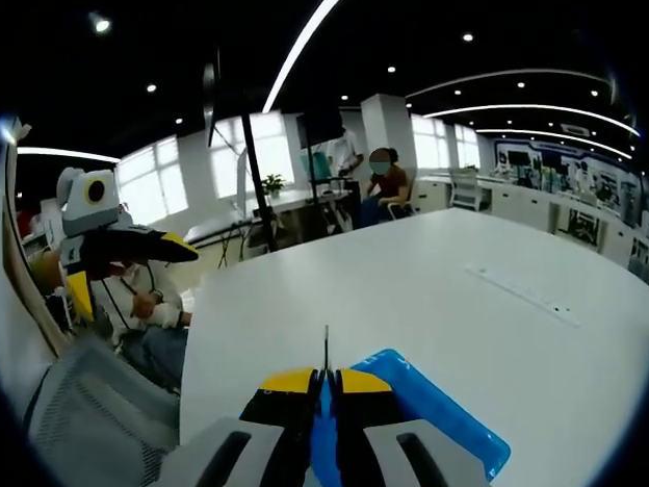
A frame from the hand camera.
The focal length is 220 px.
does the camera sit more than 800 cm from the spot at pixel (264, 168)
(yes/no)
No.
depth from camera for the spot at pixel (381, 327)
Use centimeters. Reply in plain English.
Around 29.9 cm.
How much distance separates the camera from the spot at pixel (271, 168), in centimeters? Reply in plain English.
397.9 cm or so.
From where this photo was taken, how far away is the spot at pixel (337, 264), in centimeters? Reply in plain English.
Roughly 53.2 cm.
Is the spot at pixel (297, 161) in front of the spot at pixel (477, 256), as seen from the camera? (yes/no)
No.
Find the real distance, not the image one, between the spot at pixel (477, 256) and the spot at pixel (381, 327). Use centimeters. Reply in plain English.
My estimate is 35.2 cm.
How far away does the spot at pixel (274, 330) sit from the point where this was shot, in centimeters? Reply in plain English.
Depth: 32.6 cm.
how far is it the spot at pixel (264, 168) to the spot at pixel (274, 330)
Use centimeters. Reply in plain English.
Straight line: 407.8 cm.
